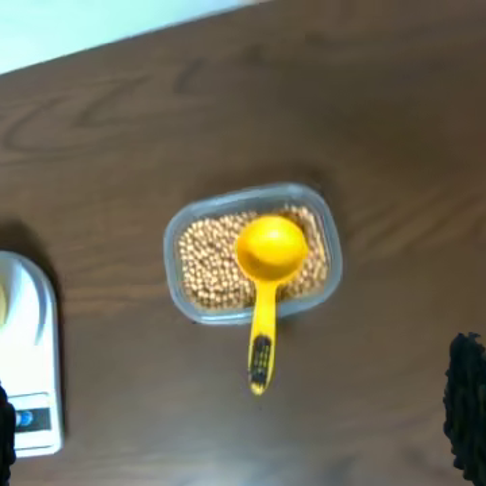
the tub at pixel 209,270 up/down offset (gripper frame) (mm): down: 133
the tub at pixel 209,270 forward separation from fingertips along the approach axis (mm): 306
